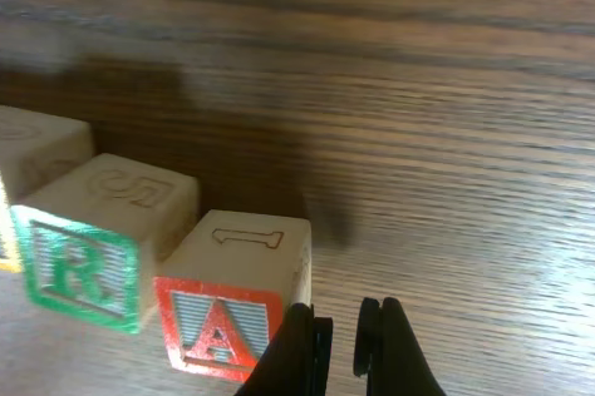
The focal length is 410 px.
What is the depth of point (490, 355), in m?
0.12
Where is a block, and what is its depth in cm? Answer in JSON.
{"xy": [106, 221], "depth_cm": 9.0}
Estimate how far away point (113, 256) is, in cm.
9.0
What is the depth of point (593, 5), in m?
0.08
